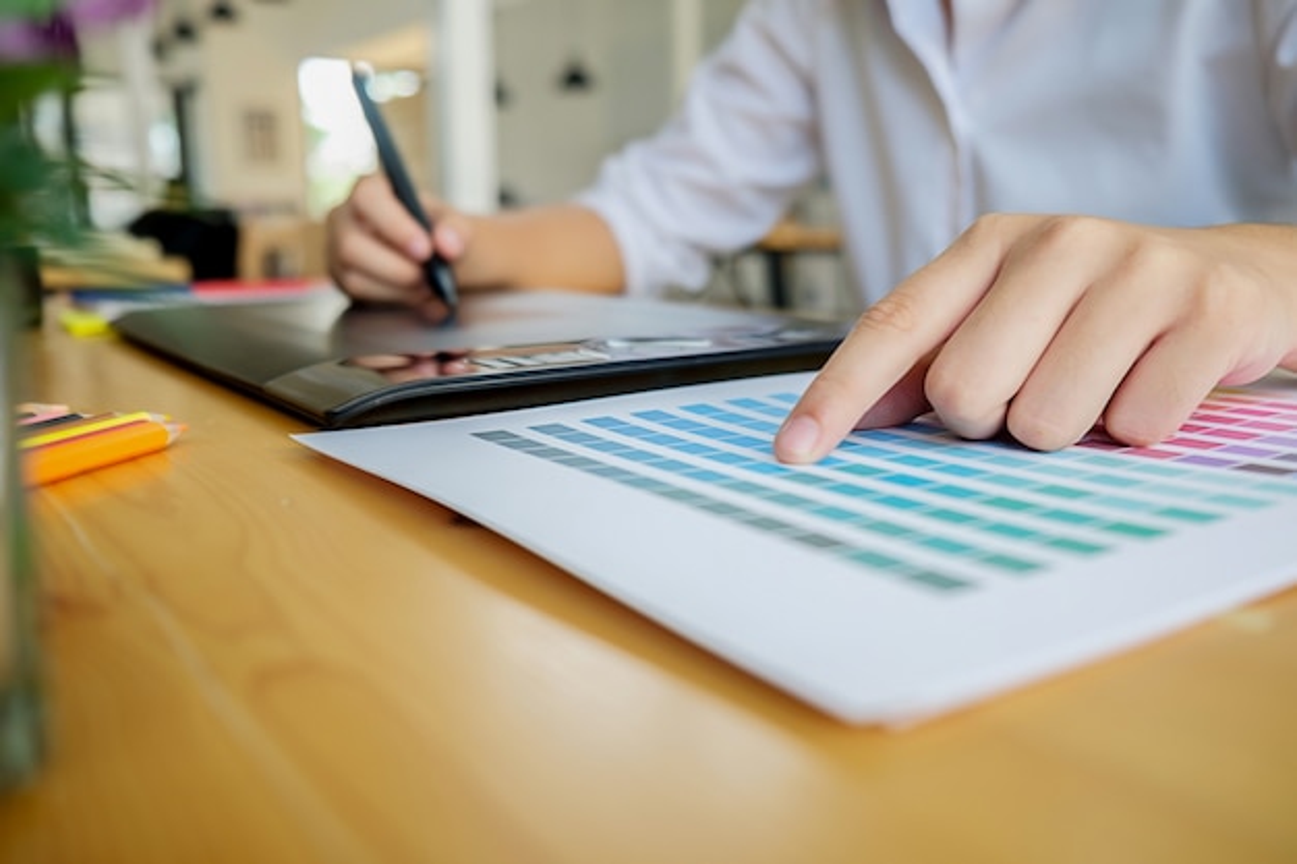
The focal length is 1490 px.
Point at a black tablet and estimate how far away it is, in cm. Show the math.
Location: (469, 351)
Edges: (127, 338), (836, 344)
Size in pixels = √((836 − 127)² + (344 − 338)²) = 709 px
Actual size ≈ 34.0 cm
Depth = focal length × actual size / size in pixels = 1490 × 34.0 / 709 = 71.5 cm
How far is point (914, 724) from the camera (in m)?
0.422
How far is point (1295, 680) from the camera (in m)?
0.437
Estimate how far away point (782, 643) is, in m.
0.430
